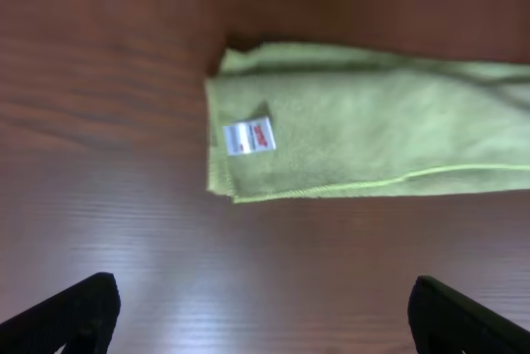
**x, y, z in m of the white tag relative to the camera (x right, y up, z backward)?**
(-0.008, 0.030, -0.222)

